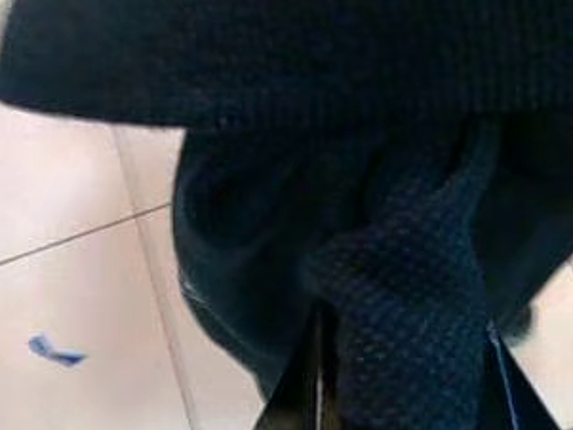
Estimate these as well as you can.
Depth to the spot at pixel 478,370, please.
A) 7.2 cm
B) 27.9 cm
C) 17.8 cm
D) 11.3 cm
A
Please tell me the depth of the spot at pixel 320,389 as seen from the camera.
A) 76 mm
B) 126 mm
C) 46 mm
A
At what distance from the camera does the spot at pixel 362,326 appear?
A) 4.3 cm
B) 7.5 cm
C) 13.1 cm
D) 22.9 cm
B
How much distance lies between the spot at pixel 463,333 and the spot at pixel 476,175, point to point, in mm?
15 mm
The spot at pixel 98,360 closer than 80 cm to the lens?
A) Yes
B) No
B
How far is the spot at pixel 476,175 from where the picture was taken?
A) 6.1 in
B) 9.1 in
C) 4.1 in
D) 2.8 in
D
